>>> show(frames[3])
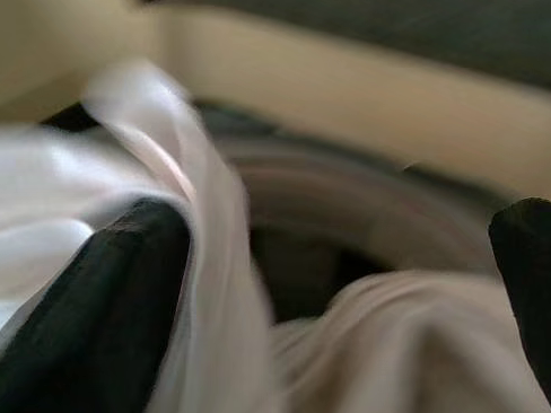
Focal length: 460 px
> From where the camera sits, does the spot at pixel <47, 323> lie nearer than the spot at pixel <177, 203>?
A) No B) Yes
B) Yes
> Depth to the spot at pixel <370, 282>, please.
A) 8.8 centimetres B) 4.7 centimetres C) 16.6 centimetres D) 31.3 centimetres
C) 16.6 centimetres
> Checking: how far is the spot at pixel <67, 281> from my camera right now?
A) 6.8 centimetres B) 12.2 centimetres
A) 6.8 centimetres
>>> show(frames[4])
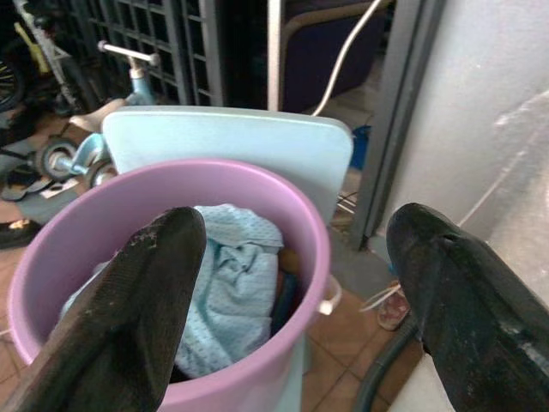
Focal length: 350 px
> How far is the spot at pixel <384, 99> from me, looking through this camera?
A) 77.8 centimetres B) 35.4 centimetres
A) 77.8 centimetres
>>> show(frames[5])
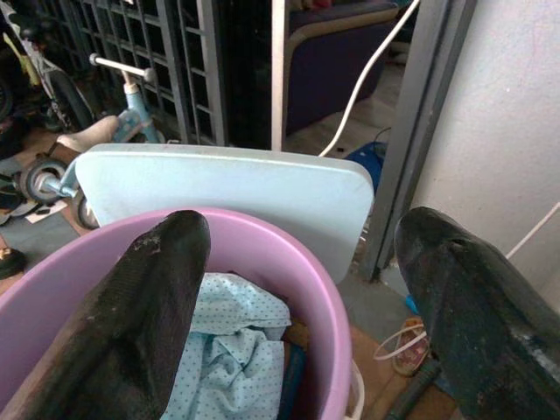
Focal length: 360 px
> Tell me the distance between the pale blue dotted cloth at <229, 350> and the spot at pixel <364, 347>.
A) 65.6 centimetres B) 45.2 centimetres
A) 65.6 centimetres
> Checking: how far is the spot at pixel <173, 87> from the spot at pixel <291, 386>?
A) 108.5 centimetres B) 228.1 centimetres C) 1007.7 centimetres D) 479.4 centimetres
A) 108.5 centimetres
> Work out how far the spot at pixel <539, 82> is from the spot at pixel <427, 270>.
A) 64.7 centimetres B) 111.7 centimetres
A) 64.7 centimetres
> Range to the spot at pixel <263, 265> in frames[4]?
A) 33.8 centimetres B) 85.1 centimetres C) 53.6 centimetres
A) 33.8 centimetres
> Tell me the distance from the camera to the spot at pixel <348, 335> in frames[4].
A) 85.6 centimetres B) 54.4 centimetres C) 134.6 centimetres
A) 85.6 centimetres
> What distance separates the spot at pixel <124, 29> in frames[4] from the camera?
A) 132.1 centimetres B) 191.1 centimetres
A) 132.1 centimetres
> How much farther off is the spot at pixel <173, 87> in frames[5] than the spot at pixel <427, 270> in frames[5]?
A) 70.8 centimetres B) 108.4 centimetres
B) 108.4 centimetres
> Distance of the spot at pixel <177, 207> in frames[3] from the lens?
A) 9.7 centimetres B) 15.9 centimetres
A) 9.7 centimetres
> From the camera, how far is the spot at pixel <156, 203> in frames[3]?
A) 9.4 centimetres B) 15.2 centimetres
A) 9.4 centimetres
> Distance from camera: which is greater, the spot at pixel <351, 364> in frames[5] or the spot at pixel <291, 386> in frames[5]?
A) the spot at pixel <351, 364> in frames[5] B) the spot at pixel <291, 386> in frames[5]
B) the spot at pixel <291, 386> in frames[5]
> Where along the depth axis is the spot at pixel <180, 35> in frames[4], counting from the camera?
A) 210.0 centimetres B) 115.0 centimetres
B) 115.0 centimetres
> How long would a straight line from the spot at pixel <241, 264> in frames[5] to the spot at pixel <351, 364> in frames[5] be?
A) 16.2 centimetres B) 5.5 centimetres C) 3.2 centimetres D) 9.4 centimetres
A) 16.2 centimetres
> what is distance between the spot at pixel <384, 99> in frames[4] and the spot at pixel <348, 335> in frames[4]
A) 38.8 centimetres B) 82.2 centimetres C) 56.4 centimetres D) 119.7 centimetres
C) 56.4 centimetres
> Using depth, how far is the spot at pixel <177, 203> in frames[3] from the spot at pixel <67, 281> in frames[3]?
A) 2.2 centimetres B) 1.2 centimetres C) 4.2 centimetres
C) 4.2 centimetres
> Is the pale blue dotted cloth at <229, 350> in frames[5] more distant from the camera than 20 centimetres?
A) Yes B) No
A) Yes
